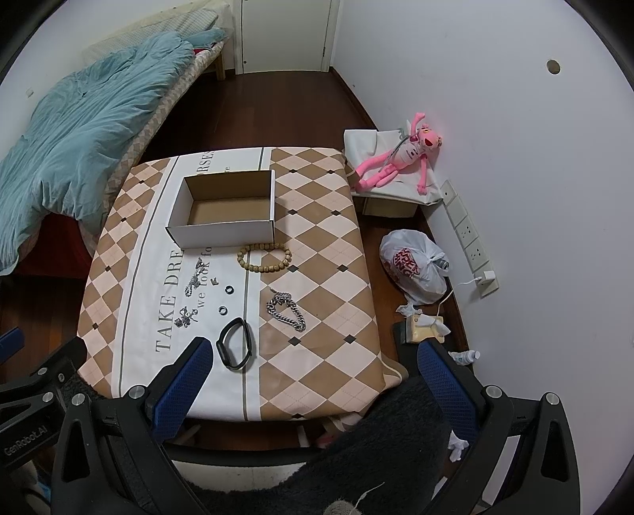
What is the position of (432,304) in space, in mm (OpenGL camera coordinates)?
(451, -134, -857)

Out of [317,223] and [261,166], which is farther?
[261,166]

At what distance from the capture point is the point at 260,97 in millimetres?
1498

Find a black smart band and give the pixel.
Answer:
(235, 349)

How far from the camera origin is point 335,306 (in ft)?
1.251

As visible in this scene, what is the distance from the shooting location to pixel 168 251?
394 millimetres

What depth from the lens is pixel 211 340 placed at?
1.104 feet

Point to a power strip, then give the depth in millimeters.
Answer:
(468, 234), 710 millimeters

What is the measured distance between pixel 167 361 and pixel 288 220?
1.063 ft

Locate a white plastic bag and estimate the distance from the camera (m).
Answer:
(416, 269), 0.735 m

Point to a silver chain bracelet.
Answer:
(286, 311)

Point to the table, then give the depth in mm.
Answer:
[325,254], 421 mm

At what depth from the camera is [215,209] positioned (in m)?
0.441

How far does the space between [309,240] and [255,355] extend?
0.708 ft

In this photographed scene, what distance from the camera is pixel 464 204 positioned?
2.306ft

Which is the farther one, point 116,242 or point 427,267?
point 427,267

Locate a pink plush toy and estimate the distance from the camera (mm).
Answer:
[396, 159], 866 mm

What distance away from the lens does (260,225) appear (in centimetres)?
36.4

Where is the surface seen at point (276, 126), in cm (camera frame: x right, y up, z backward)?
(-23.8, 88.1, -131.1)

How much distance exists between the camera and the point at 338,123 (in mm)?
1398

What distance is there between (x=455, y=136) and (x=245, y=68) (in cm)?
218.0

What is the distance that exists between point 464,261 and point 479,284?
0.347ft

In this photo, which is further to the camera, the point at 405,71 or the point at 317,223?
the point at 405,71
